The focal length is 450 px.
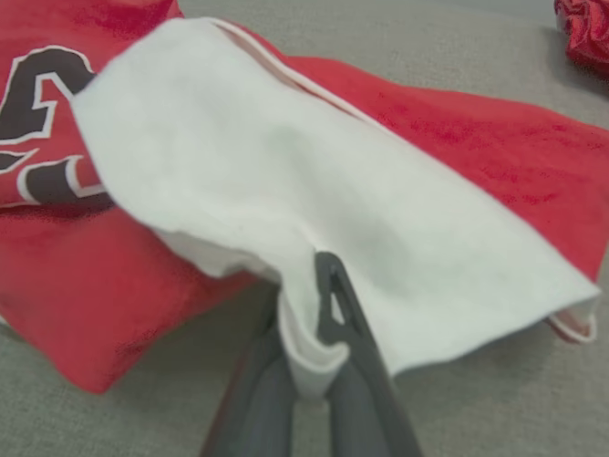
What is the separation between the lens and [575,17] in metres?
0.274

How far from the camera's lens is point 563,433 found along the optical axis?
0.433ft

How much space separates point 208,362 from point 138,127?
0.075 meters

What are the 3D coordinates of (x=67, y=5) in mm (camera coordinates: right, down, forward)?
(-102, -96, 193)

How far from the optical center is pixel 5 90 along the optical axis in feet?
0.519

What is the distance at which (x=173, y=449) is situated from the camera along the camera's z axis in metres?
0.125

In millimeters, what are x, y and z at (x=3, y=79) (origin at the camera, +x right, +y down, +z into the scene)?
(-109, -54, 161)

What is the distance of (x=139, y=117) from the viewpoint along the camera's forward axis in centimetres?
11.3

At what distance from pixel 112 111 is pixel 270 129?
41 millimetres

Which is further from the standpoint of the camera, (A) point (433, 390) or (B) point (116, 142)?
(A) point (433, 390)

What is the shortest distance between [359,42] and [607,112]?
0.153m

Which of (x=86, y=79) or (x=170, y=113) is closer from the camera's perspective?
(x=170, y=113)

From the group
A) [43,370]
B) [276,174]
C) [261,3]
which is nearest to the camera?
[276,174]

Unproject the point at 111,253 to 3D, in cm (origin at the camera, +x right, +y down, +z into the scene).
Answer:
(-4.9, 0.6, 11.3)

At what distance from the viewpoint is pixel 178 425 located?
12.9cm

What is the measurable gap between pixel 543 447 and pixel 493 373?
0.025 m

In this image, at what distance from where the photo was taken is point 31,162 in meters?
0.132

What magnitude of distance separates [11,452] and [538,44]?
369 millimetres

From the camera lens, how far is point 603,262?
0.580 ft

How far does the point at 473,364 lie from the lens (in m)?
0.145

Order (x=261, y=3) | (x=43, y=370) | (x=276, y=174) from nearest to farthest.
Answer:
(x=276, y=174) < (x=43, y=370) < (x=261, y=3)

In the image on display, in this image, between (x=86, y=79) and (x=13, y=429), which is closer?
(x=13, y=429)

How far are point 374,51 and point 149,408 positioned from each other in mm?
233
